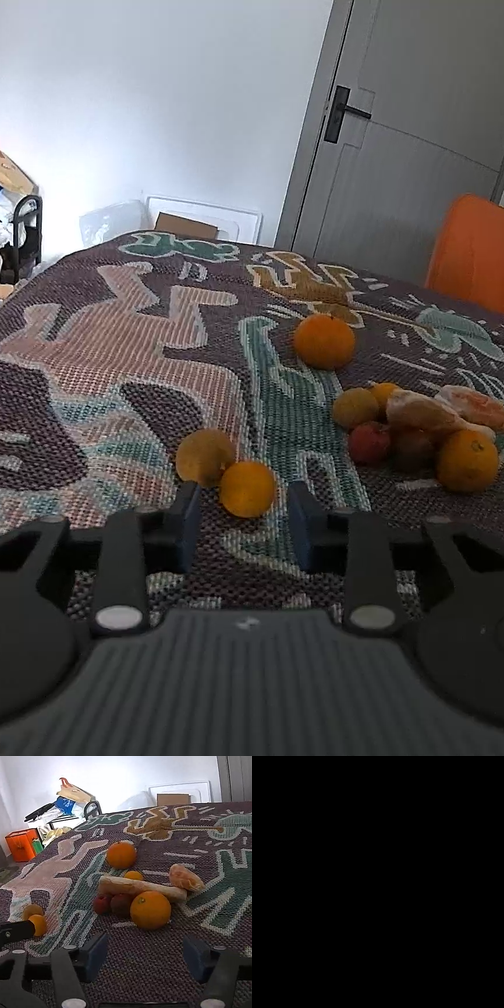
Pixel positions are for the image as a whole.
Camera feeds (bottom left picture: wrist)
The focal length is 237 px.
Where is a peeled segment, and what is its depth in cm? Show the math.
Position in the image: (185, 879)
Edges: (169, 872), (204, 884)
Size in pixels = √((204 − 169)² + (884 − 872)²) = 37 px
Physical size ≈ 4.0 cm
Depth = focal length × physical size / size in pixels = 237 × 4.0 / 37 = 25.6 cm
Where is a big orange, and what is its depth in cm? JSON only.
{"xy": [151, 909], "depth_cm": 21.2}
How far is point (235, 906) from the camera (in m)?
0.224
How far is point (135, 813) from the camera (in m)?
0.532
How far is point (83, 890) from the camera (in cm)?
30.4
